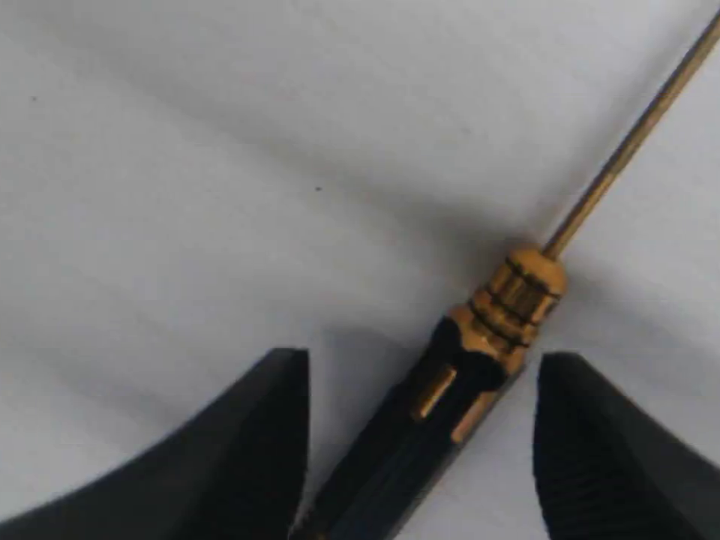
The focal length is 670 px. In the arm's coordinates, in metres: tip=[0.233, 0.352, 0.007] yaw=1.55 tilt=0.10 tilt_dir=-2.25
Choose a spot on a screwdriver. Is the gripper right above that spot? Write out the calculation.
Screwdriver: pixel (505, 307)
Going straight down, the gripper lands at: (424, 385)
Offset right in the picture ≈ 0.015 m
Offset up in the picture ≈ 0.015 m
Picture right, in the arm's axes = (cos(yaw), sin(yaw)) = (cos(1.55), sin(1.55)) = (0.021, 1.000)
Picture up, in the arm's axes = (-sin(yaw), cos(yaw)) = (-1.000, 0.021)
Move = offset right × picture right + offset up × picture up = 0.015 × (0.021, 1.000) + 0.015 × (-1.000, 0.021) = (-0.015, 0.015) m
Goal = tip + move = (0.233, 0.352) + (-0.015, 0.015) = (0.218, 0.367) m
Length of the move = √((-0.015)² + 0.015²) = 0.021 m
Lined up (within 0.02 m)? 0.021 ≥ 0.02, so no
